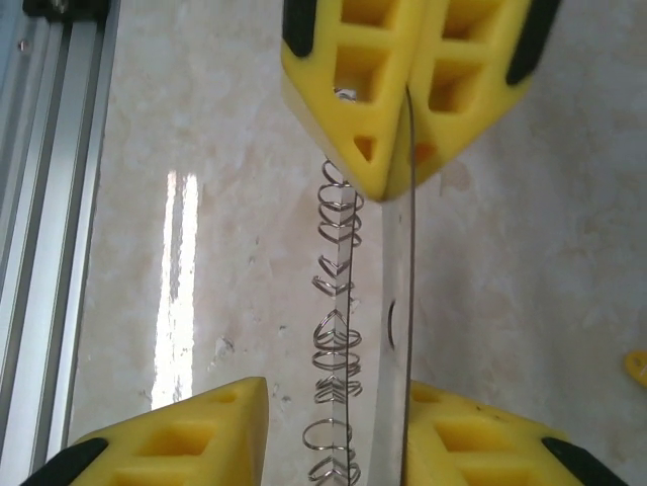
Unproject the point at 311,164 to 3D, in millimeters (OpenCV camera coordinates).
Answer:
(-9, -65, 312)

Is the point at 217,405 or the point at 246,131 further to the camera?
the point at 246,131

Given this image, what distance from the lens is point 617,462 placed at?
25.4cm

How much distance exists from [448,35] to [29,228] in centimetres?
33.2

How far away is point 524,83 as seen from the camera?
0.265 feet

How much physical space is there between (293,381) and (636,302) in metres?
0.249

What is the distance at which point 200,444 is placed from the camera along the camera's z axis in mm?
72

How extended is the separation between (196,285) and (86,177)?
0.129 meters

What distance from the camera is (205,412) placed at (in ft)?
0.240

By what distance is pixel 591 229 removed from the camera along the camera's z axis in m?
0.296

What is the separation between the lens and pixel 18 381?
27.1 cm

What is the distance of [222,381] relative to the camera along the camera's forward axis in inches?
10.61

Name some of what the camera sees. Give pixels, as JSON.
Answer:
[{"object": "orange-yellow key", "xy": [637, 368]}]

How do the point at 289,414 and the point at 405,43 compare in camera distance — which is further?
the point at 289,414

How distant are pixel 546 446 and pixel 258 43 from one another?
14.28 inches

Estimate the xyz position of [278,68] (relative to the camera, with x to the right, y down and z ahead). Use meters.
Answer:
(-0.039, -0.152, 0.337)

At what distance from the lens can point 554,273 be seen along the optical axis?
287mm

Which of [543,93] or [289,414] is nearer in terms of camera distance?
[289,414]
